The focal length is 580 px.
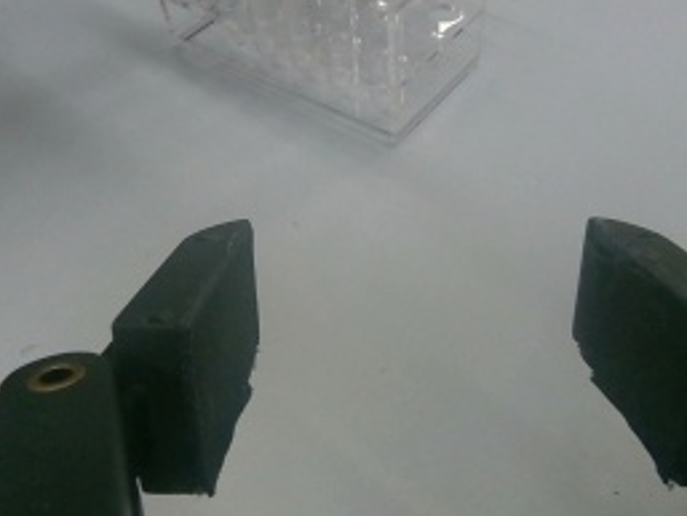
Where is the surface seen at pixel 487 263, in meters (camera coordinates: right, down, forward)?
(0.059, 0.002, 0.233)

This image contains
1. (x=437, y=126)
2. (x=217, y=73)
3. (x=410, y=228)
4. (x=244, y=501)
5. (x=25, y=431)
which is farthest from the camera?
(x=217, y=73)

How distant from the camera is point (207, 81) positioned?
318 millimetres

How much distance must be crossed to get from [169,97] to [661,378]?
287 millimetres

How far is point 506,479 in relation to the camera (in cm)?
18.2

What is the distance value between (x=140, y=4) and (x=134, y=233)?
0.629 feet

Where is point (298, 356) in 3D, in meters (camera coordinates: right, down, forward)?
(-0.016, 0.036, 0.213)

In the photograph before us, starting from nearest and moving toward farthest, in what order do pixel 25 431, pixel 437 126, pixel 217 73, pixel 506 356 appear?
pixel 25 431
pixel 506 356
pixel 437 126
pixel 217 73

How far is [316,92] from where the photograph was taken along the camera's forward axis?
29.3 centimetres

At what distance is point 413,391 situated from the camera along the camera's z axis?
0.662 feet

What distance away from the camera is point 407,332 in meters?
0.22

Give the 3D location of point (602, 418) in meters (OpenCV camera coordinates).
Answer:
(0.088, 0.054, 0.191)

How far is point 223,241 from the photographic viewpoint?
0.10m

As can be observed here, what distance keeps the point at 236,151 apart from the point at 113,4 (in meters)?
0.17

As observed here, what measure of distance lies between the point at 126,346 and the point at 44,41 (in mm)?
341

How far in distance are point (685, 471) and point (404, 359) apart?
13.7cm

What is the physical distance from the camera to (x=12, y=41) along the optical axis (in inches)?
13.80

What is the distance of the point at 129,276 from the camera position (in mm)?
241

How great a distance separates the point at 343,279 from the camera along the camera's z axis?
0.23 meters

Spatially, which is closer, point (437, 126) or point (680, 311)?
point (680, 311)

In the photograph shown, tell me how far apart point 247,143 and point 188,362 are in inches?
8.83

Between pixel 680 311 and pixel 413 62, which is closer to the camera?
pixel 680 311

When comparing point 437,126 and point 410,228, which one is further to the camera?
point 437,126
